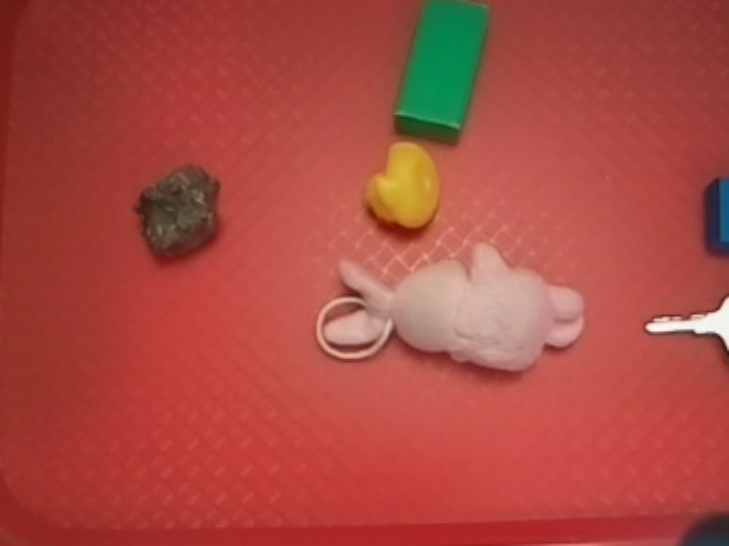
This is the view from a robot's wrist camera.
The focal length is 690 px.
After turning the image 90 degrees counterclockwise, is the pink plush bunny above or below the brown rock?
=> above
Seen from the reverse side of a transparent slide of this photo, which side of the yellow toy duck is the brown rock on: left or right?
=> right
